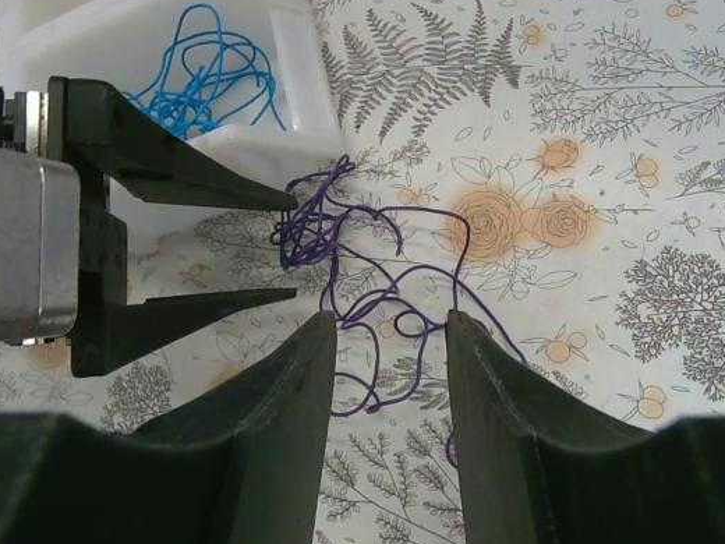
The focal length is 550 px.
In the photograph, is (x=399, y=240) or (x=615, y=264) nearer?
(x=615, y=264)

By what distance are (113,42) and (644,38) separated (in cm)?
30.9

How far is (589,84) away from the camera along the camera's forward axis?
0.966 feet

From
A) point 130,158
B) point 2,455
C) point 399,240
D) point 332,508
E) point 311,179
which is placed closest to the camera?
point 2,455

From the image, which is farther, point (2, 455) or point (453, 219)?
point (453, 219)

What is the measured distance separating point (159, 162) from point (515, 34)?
0.225 m

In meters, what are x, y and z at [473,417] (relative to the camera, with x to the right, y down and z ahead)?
(0.020, 0.026, 0.098)

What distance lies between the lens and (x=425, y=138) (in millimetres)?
319

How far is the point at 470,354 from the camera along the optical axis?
0.354 ft

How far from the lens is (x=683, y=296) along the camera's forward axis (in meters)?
0.251

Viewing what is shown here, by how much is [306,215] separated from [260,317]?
0.066 meters

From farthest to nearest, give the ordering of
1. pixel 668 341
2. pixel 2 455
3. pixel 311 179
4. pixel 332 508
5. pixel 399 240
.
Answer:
pixel 311 179
pixel 399 240
pixel 332 508
pixel 668 341
pixel 2 455

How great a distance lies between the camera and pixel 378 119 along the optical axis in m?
0.333

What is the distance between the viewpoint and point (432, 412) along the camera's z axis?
278 millimetres

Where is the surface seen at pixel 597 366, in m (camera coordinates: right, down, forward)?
(0.113, 0.045, 0.257)

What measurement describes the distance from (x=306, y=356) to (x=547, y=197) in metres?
0.217

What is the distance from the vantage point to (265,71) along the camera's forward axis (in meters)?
0.364

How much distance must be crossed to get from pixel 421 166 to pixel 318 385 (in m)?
0.221

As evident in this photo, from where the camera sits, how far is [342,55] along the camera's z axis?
1.165ft

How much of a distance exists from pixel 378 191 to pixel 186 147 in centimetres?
12.8

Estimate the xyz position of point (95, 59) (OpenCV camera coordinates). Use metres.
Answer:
(-0.163, -0.131, 0.339)

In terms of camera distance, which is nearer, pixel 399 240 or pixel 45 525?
pixel 45 525

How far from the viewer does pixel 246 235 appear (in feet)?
1.126
